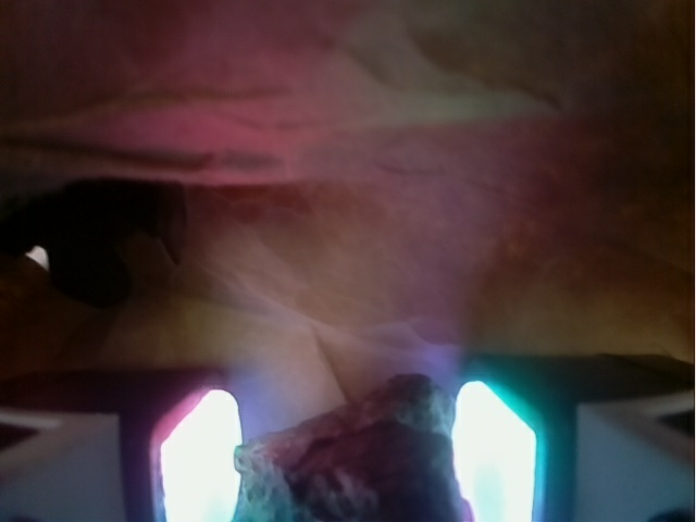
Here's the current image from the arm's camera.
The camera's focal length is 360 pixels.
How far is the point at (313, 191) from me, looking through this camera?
72 mm
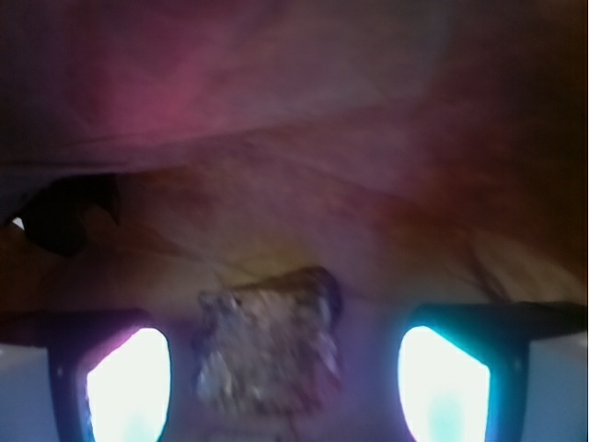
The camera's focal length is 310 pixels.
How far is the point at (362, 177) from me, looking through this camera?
84 mm
